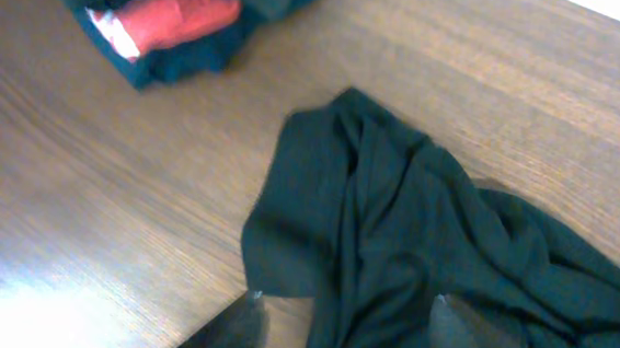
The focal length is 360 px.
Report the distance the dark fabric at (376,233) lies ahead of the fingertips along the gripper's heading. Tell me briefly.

About 6.6 inches, forward only.

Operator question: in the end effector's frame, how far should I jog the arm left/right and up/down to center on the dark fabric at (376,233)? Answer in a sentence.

The gripper should go 0.9 inches right and 3.3 inches down.

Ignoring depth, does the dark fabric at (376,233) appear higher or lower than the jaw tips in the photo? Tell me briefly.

The dark fabric at (376,233) is higher in the photo.

